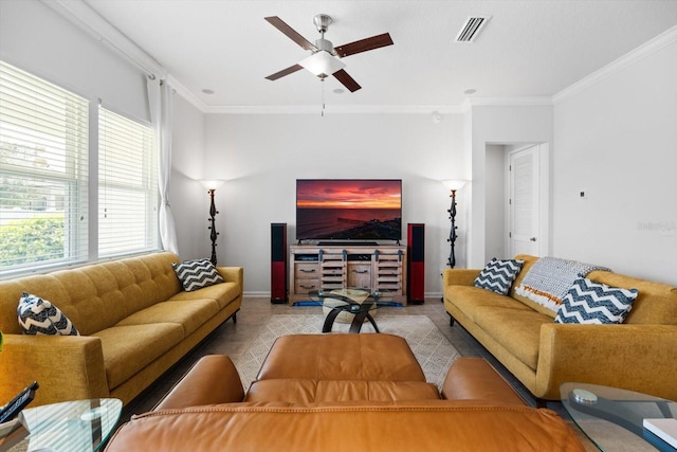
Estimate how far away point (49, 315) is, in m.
1.631
